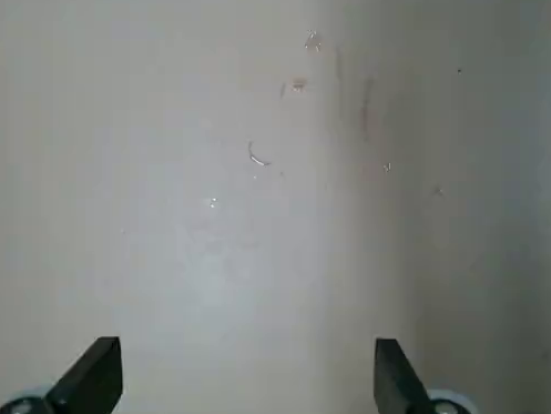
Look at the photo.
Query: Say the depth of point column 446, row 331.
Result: 57.6 centimeters
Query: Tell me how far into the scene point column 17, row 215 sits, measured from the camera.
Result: 58.0 centimeters
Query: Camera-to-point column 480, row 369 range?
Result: 58.2 centimeters
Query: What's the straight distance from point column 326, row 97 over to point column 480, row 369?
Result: 41.9 centimeters
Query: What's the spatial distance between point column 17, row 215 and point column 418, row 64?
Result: 55.9 centimeters
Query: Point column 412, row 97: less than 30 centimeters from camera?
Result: no
